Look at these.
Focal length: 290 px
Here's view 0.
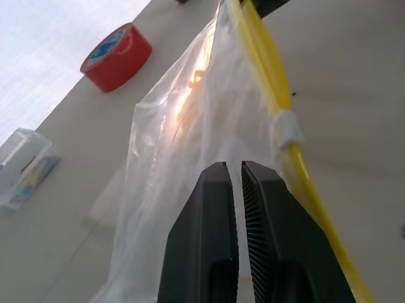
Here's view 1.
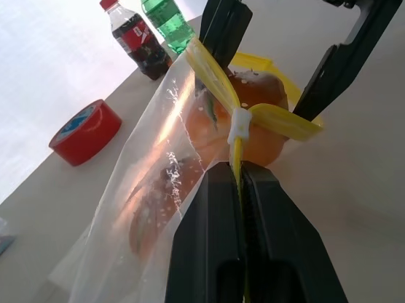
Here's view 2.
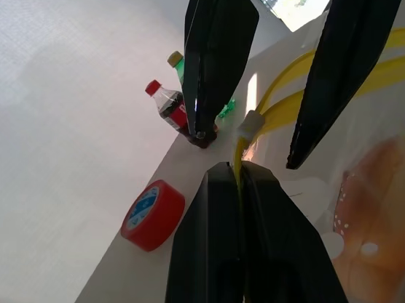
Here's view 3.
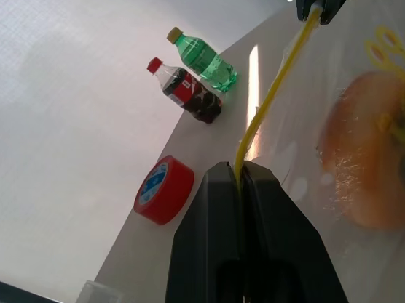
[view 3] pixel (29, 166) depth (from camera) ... 707 mm
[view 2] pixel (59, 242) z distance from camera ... 731 mm
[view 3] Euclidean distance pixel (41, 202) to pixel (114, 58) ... 421 mm
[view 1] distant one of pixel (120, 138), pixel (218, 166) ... pixel (120, 138)
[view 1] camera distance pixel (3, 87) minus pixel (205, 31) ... 537 mm
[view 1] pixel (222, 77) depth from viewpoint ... 127 mm
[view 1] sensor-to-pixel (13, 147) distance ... 746 mm
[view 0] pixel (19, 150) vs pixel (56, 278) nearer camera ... pixel (56, 278)
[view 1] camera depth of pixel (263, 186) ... 75 mm
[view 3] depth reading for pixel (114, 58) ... 786 mm
